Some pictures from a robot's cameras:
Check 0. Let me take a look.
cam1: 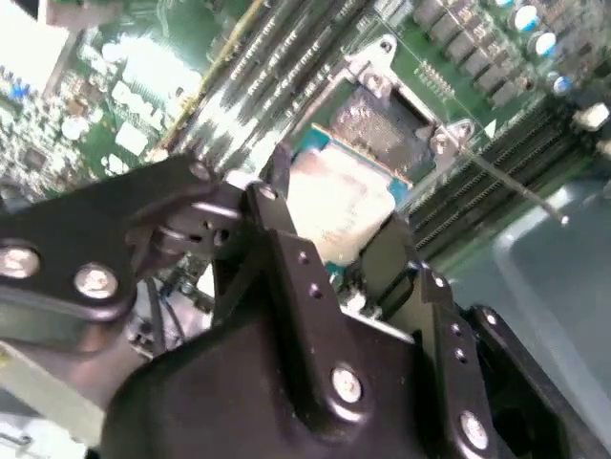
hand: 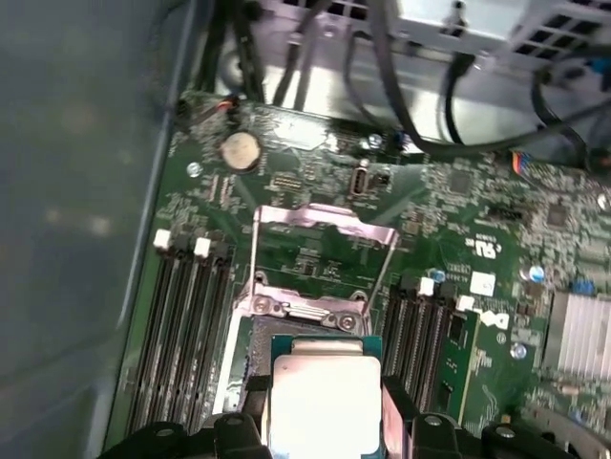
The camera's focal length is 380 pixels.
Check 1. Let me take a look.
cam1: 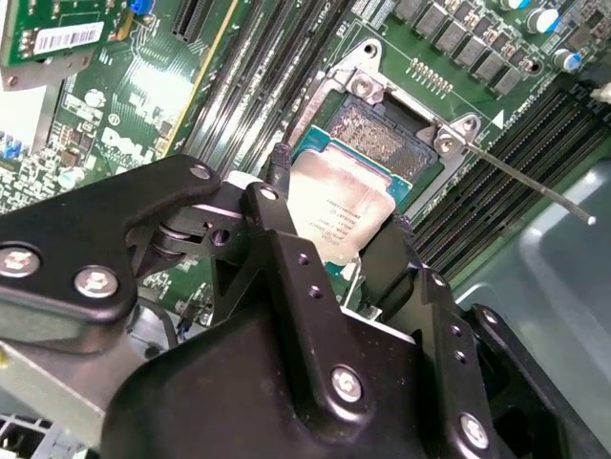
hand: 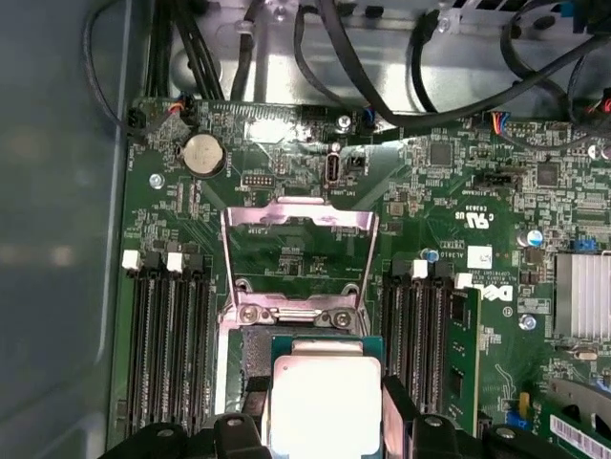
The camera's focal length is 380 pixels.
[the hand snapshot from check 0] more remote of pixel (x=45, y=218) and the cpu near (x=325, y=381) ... The cpu near (x=325, y=381)
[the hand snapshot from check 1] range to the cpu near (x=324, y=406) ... 14.4 centimeters
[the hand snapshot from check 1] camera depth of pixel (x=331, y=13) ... 13.2 centimeters
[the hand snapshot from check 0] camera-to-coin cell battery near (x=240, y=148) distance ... 20.3 centimeters
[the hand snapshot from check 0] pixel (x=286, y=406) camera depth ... 14.6 centimeters
